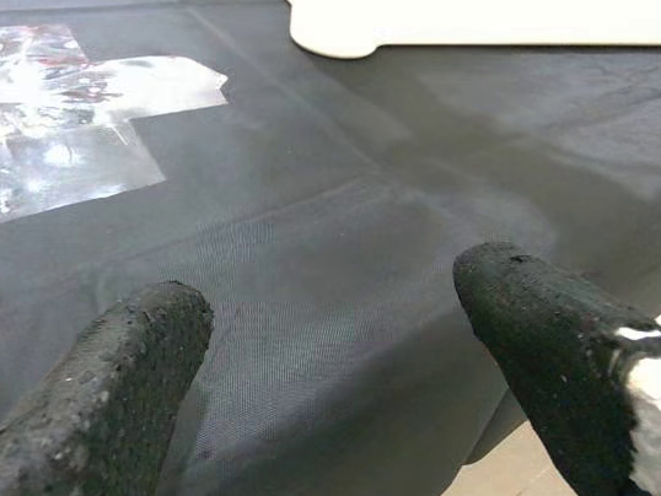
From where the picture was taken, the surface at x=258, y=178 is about 18.7 cm away.
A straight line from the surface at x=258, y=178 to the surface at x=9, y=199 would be 8.3 cm long.
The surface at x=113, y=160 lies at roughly 17.9 cm from the camera.
